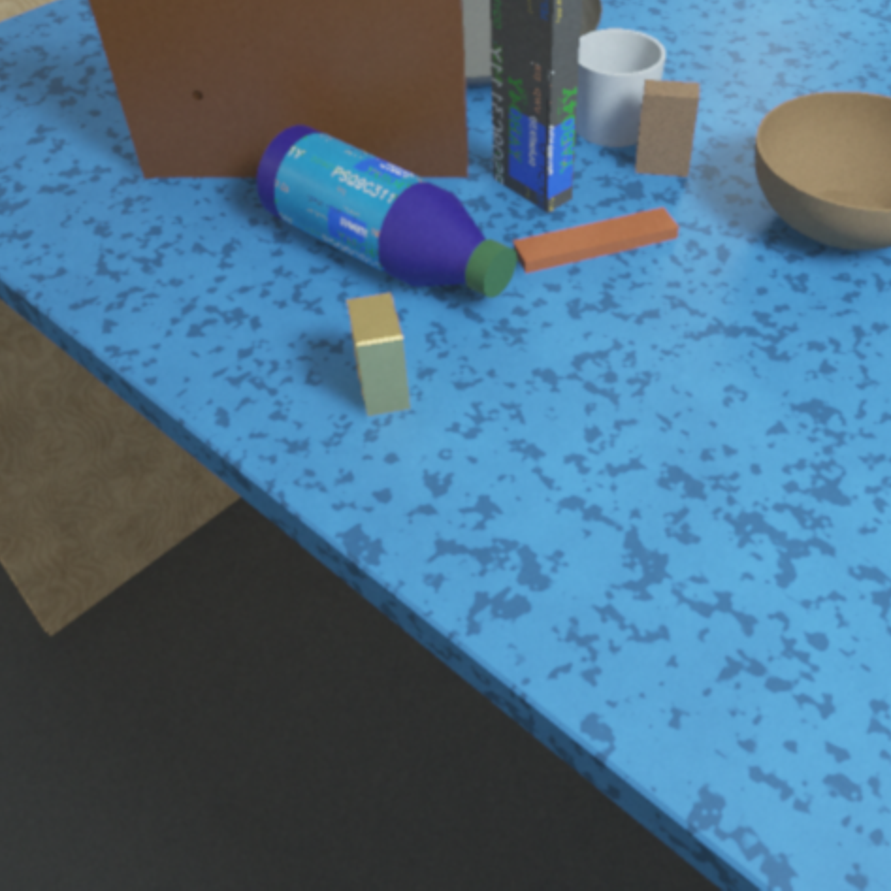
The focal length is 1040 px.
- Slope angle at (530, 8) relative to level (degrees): 90°
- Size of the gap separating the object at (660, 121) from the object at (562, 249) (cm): 4.7 centimeters
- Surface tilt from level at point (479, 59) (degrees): 0°
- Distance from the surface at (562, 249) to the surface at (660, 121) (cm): 11.5 centimeters
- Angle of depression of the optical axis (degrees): 48°
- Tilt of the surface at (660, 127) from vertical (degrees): 0°
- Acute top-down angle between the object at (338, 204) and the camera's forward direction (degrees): 47°
